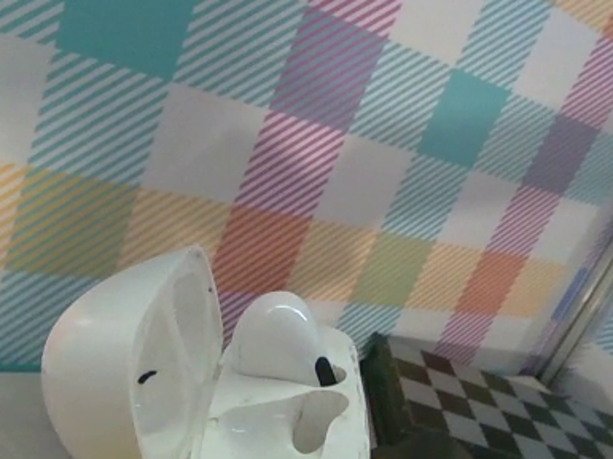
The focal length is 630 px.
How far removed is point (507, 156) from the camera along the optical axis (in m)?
0.704

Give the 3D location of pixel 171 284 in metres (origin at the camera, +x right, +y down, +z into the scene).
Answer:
(-0.017, 0.007, 0.078)

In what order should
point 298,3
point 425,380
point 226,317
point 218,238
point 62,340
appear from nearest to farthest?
point 62,340 < point 298,3 < point 218,238 < point 226,317 < point 425,380

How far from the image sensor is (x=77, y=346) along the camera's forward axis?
0.064 meters

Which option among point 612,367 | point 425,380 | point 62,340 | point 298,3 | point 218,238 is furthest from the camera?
point 612,367

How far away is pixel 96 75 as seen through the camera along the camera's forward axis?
449mm

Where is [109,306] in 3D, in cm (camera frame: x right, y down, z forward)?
(-2.2, 0.9, 6.8)

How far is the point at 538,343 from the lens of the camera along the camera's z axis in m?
0.931

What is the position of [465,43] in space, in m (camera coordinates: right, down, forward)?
(0.149, -0.173, 0.602)

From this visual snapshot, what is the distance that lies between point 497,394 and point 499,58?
362mm

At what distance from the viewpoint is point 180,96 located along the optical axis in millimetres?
487

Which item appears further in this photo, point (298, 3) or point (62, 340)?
point (298, 3)

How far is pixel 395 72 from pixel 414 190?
0.133 m

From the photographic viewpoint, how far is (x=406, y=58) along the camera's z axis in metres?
0.576

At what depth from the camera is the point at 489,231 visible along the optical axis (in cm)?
75.0

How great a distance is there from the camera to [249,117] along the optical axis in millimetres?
524

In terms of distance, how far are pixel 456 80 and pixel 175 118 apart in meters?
0.281

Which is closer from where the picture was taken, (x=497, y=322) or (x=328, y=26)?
(x=328, y=26)

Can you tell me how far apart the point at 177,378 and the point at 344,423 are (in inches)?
0.81

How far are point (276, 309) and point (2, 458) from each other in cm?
40.6

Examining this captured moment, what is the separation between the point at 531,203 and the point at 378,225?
8.95 inches

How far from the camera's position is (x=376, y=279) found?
2.261ft

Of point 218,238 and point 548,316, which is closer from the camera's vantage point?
point 218,238
